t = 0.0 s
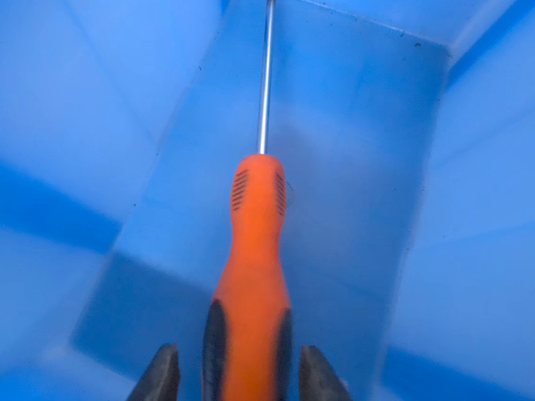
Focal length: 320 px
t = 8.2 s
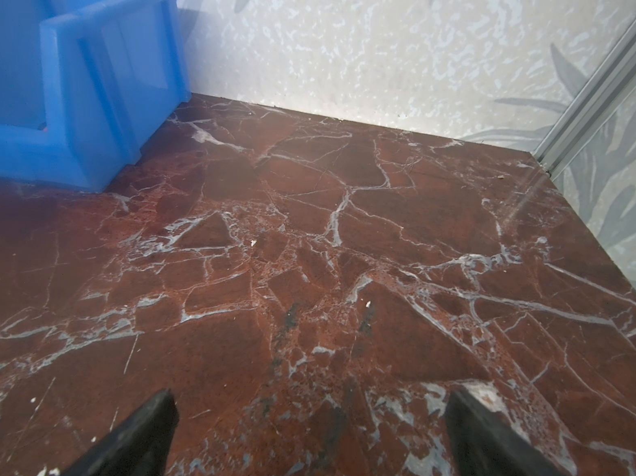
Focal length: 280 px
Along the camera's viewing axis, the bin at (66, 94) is 0.193 meters out.
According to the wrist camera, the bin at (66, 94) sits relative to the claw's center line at 0.090 meters up.
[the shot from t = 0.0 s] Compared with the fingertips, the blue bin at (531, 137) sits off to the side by 0.092 meters to the right.
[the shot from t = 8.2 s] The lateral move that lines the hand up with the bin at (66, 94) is 0.168 meters to the left.
